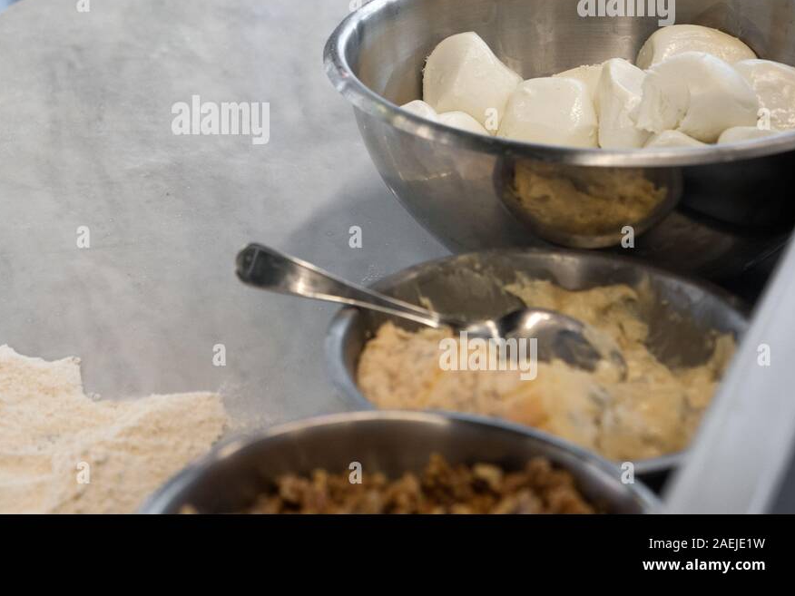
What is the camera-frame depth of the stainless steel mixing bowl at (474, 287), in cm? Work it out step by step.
Opposite edges: (325, 357), (685, 450)
Real size parallel to the image plane ≈ 25.0 cm
Apparent size = √((685 - 325)² + (450 - 357)²) = 372 px
Focal length ≈ 1260 px
Distance from the camera = focal length × real size / apparent size = 1260 × 25.0 / 372 = 84.7 cm
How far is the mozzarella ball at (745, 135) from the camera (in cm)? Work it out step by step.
Opposite edges: (717, 138), (776, 130)
Real size parallel to the image plane ≈ 4.3 cm
Apparent size = √((776 - 717)² + (138 - 130)²) = 60 px
Distance from the camera = focal length × real size / apparent size = 1260 × 4.3 / 60 = 90.3 cm
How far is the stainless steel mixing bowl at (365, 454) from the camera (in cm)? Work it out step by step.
Opposite edges: (147, 499), (660, 503)
Real size parallel to the image plane ≈ 28.1 cm
Apparent size = √((660 - 147)² + (503 - 499)²) = 513 px
Distance from the camera = focal length × real size / apparent size = 1260 × 28.1 / 513 = 69.0 cm
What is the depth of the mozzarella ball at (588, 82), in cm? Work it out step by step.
Opposite edges: (554, 76), (600, 76)
Real size parallel to the image plane ≈ 4.1 cm
Apparent size = 600 - 554 = 46 px
Distance from the camera = focal length × real size / apparent size = 1260 × 4.1 / 46 = 112.3 cm
